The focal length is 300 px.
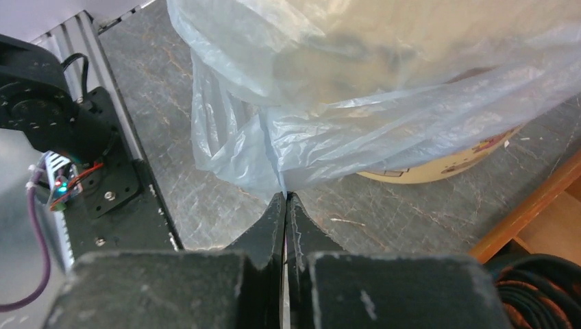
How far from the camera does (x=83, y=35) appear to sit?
505mm

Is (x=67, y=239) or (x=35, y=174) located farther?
(x=35, y=174)

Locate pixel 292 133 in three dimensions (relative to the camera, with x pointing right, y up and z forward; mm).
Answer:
(1, 15, 137)

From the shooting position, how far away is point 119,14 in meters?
0.529

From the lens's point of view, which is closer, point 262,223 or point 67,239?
point 262,223

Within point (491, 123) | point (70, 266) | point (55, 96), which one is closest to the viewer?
point (491, 123)

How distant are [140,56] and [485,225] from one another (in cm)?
49.8

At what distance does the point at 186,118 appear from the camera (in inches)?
15.15

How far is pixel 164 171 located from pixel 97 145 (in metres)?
0.086

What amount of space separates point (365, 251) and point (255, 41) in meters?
0.214

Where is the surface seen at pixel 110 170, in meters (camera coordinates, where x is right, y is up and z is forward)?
(-0.221, -0.006, 0.364)

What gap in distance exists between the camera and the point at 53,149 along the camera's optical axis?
31.7cm

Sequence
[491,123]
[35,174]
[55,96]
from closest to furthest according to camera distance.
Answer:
[491,123] → [55,96] → [35,174]

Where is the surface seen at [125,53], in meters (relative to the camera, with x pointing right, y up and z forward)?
(-0.259, 0.177, 0.464)

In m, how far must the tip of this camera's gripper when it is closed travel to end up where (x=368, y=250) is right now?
0.159

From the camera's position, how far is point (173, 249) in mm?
315

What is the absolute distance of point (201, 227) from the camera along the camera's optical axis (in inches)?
12.62

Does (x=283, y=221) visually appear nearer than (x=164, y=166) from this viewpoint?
Yes

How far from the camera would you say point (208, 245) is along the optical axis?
311 millimetres

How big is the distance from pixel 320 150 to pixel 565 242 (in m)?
0.250

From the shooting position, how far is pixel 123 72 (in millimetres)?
446

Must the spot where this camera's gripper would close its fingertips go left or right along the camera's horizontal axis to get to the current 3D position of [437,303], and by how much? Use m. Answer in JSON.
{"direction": "right", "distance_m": 0.016}

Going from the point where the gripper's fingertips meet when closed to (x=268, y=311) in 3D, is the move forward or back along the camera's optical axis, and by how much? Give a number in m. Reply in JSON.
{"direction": "back", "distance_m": 0.095}

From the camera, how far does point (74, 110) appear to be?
0.312 meters

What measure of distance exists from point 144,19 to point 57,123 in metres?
0.275

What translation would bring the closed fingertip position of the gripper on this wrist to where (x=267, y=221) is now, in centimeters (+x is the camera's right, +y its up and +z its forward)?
(-0.6, -0.3, -4.7)

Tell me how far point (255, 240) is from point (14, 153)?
0.521 m
